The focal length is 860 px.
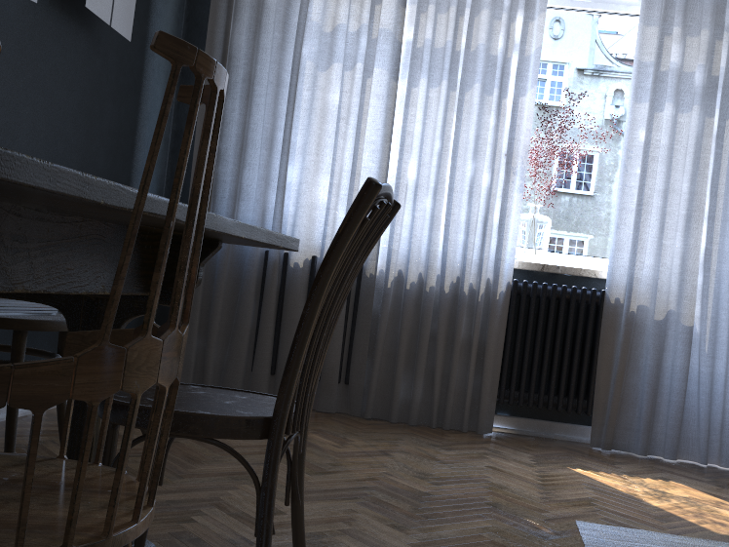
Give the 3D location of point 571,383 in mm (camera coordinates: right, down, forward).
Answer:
(972, 517, 3992)

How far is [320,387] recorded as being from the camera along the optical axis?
4.14 m

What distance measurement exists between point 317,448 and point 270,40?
2058mm

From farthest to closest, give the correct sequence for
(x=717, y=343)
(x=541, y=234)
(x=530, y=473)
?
1. (x=541, y=234)
2. (x=717, y=343)
3. (x=530, y=473)

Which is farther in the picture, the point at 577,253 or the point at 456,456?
the point at 577,253

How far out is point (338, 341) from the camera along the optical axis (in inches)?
162

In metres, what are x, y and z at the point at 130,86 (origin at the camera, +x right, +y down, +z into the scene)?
(-1.04, -0.83, 3.96)

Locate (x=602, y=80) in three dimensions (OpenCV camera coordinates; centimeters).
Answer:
(121, -98, 437)

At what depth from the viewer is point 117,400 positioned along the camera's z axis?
4.73ft

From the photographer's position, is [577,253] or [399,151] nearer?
[399,151]

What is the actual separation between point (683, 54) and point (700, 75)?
13 centimetres

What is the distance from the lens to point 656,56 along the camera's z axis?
12.9ft

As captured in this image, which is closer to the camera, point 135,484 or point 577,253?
point 135,484

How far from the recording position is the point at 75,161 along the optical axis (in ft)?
11.6

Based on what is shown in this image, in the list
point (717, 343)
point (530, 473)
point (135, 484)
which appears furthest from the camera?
point (717, 343)

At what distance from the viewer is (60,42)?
3341mm

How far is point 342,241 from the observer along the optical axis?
1395mm

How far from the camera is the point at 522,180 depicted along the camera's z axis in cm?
405

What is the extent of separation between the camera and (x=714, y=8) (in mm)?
3912

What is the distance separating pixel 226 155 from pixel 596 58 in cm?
193

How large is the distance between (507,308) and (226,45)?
185cm

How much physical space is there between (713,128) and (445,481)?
215cm

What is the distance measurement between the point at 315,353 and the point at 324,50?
2.90 meters
